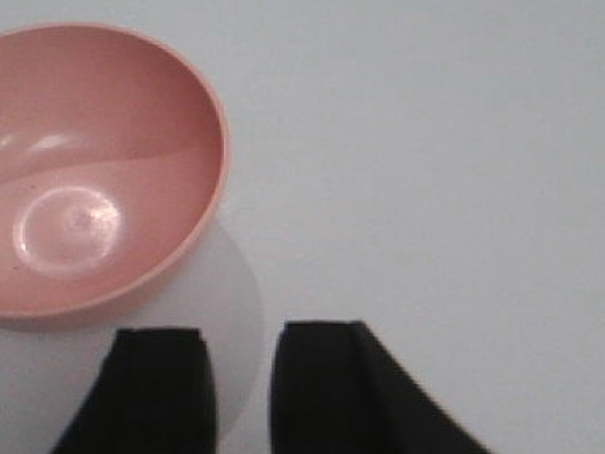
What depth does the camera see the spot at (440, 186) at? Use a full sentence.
The camera sees the spot at (440, 186) at a depth of 14.1 inches.
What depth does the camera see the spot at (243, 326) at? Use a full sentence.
The camera sees the spot at (243, 326) at a depth of 12.4 inches.
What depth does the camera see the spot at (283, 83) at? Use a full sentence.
The camera sees the spot at (283, 83) at a depth of 15.1 inches.
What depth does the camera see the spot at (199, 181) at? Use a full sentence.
The camera sees the spot at (199, 181) at a depth of 12.3 inches.
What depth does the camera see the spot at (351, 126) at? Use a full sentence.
The camera sees the spot at (351, 126) at a depth of 14.7 inches.
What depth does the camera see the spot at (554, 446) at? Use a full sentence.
The camera sees the spot at (554, 446) at a depth of 11.9 inches.
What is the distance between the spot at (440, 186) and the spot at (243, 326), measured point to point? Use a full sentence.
In the real scene, the spot at (440, 186) and the spot at (243, 326) are separated by 4.4 inches, point to point.
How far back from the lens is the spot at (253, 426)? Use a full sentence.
The camera depth at the spot at (253, 426) is 11.6 inches.
